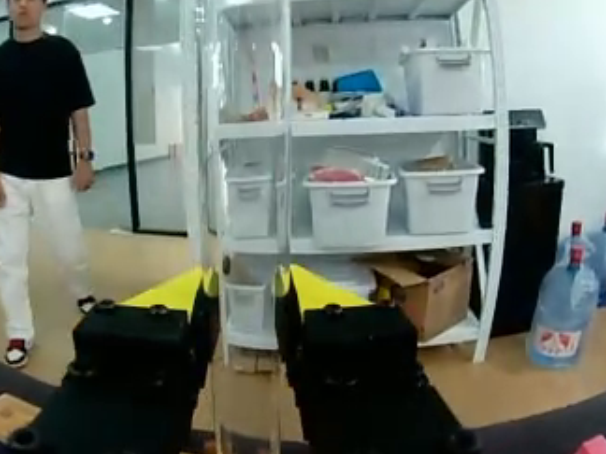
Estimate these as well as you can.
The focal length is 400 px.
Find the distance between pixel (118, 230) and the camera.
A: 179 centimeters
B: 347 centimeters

B

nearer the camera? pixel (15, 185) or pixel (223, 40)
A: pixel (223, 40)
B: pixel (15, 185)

A

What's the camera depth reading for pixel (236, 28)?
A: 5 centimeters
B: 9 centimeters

B

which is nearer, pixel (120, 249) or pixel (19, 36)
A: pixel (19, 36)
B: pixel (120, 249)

A

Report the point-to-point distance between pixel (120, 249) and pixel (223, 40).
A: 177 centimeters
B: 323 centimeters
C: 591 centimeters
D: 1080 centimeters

B

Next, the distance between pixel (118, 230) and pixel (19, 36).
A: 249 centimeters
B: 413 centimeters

A

